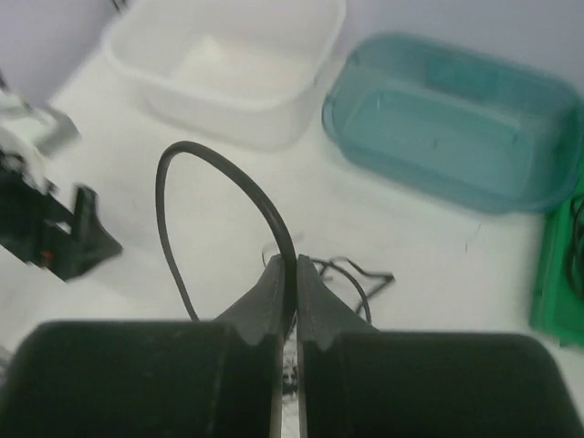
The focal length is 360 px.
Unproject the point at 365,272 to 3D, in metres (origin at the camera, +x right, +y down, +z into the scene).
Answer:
(0.106, 0.071, 0.521)

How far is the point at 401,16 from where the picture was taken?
0.570 metres

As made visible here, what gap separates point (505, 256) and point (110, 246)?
0.534 m

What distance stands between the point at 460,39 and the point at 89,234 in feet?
1.962

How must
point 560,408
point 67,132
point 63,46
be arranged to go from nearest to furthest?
point 560,408 → point 67,132 → point 63,46

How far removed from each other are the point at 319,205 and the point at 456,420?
1.783 ft

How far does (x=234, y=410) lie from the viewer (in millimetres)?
43

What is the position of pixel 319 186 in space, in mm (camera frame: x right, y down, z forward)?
(44, -61, 583)

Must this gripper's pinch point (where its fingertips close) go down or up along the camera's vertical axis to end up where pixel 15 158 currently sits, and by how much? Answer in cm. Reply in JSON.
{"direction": "up", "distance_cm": 7.7}

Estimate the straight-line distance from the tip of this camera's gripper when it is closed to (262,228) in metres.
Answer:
0.412

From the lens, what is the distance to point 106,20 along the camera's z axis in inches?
31.75

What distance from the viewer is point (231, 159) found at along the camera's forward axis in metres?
0.614

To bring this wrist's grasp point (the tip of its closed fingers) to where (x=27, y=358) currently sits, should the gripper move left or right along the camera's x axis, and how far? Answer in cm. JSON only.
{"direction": "left", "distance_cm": 2.2}

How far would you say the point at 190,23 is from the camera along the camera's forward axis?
67.5 centimetres

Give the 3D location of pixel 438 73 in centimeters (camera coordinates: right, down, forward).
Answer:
(25.1, -26.0, 61.2)

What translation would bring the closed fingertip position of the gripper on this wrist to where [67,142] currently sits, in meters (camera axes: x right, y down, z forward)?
(-0.211, -0.094, 0.184)

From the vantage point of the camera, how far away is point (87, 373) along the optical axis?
31mm

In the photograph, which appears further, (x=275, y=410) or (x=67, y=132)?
(x=67, y=132)

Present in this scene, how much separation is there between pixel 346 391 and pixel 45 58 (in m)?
0.917

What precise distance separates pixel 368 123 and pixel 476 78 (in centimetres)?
19.0

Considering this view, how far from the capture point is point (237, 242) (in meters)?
0.551

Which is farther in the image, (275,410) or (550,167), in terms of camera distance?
(550,167)

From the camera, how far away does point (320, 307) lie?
3.52 inches

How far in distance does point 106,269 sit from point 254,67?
1.494ft

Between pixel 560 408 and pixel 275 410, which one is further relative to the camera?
pixel 275 410

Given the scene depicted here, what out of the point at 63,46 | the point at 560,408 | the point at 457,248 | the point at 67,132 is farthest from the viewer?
the point at 63,46

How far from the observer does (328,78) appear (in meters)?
0.665
